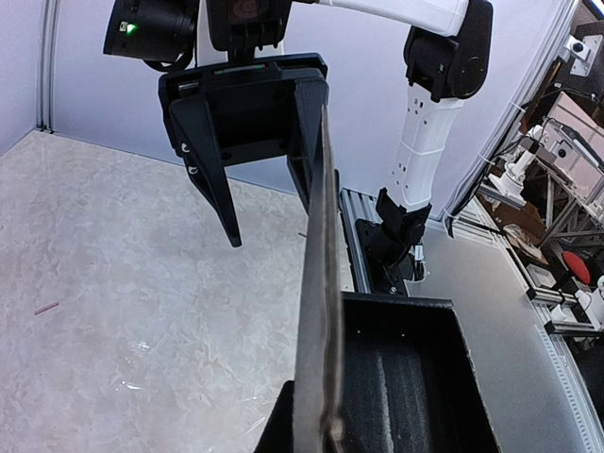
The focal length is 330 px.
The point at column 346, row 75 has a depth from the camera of 61 centimetres.
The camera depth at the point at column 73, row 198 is 45 centimetres.
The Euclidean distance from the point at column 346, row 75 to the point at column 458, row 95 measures 31 centimetres.
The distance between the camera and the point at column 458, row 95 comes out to 35 centimetres.
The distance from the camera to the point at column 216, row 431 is 30 centimetres.
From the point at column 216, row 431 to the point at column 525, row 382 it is 55 centimetres.
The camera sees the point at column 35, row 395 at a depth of 23 centimetres.
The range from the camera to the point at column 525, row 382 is 48 centimetres.
